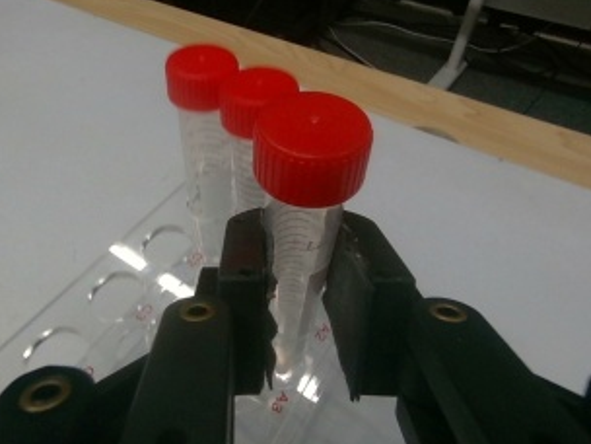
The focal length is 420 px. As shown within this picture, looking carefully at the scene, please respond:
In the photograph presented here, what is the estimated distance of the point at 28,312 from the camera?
0.195 meters

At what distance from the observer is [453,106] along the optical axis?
374mm

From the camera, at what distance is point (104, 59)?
35.8cm

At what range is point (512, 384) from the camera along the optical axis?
2.25 inches

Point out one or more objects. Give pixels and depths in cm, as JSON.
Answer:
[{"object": "tubes", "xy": [302, 232], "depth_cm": 7.7}]

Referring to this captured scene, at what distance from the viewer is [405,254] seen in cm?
23.7

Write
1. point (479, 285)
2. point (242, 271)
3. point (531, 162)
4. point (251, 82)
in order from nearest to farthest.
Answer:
1. point (242, 271)
2. point (251, 82)
3. point (479, 285)
4. point (531, 162)

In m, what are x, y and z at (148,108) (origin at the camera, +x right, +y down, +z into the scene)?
(-0.112, -0.087, 0.313)

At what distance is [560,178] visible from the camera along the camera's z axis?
1.039ft

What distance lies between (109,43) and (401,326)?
0.400m

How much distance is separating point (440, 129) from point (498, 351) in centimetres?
31.2

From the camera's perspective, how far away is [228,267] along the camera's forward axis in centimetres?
7.7

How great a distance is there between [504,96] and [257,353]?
1672mm

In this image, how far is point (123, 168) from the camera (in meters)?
0.268

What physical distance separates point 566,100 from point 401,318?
1.746m

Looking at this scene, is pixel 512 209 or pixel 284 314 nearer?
pixel 284 314

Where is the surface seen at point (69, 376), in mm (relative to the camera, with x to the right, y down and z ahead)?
(-32, 22, 57)

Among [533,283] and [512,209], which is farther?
[512,209]
